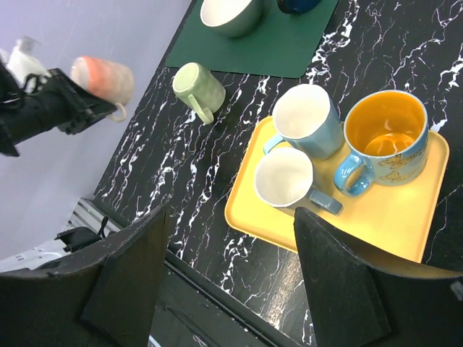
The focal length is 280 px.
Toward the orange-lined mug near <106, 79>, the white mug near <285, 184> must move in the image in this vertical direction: up.
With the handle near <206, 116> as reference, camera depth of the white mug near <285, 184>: closer.
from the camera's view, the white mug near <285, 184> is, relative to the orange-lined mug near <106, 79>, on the right.
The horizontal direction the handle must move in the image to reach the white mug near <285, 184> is right.
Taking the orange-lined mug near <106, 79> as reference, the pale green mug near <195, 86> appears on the right side in the photo.
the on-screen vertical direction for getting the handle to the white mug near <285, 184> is down
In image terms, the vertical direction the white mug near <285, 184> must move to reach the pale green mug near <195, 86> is up.
